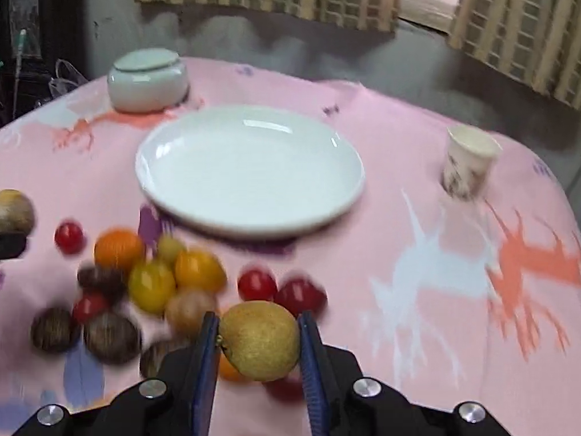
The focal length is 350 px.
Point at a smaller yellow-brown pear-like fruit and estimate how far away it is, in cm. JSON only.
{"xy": [259, 340], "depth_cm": 10.3}
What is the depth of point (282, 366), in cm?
10.3
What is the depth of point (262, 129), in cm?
47.1
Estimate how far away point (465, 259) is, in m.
0.322
